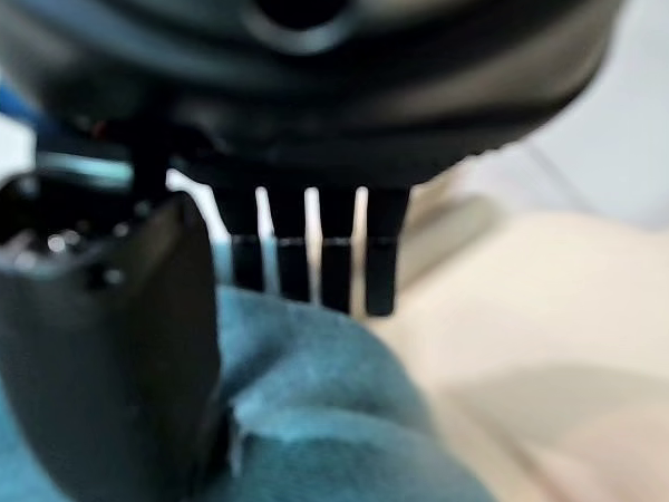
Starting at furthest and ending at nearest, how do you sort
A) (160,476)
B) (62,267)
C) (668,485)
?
(668,485), (160,476), (62,267)

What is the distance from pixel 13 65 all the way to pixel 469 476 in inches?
4.45

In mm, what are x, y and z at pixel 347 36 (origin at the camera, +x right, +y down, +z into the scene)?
(2, -30, 48)

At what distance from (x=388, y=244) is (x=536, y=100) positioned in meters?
0.062

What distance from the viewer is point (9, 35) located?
0.156 ft

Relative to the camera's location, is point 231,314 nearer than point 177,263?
No

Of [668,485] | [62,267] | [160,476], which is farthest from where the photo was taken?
[668,485]

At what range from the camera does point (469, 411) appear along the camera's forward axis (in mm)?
185

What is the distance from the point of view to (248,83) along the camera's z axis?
5.1 cm

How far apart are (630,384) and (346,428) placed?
0.585 feet

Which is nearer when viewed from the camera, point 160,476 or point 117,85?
point 117,85

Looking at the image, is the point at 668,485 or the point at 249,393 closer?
the point at 249,393

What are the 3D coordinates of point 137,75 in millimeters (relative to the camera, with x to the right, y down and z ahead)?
(-28, -25, 49)

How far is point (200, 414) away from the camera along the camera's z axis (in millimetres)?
77

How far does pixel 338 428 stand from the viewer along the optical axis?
0.255 feet

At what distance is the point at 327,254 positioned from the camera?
117mm

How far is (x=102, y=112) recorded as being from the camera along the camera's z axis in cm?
5.3

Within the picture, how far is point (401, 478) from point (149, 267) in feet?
0.213

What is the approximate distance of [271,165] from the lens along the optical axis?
76mm

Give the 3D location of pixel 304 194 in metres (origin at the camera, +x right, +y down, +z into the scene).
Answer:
(-0.010, -0.018, 0.108)

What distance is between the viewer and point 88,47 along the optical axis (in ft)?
0.151

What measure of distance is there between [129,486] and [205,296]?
4.3 cm

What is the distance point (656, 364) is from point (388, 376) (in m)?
0.183
